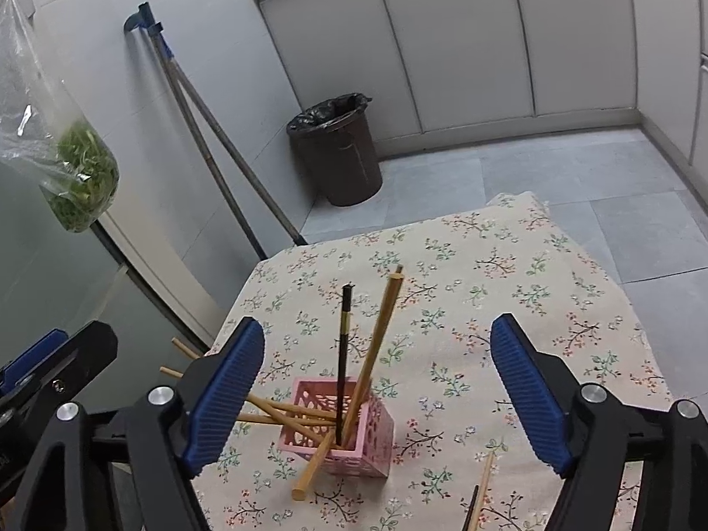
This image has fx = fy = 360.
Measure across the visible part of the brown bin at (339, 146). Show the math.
Actual size: about 37.8 cm
Edge pixels: (324, 100), (351, 206)
Apparent size = sqrt((351 - 324)^2 + (206 - 100)^2) = 109 px
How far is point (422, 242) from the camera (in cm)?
54.1
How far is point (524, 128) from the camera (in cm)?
117.8
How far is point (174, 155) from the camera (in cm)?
67.8
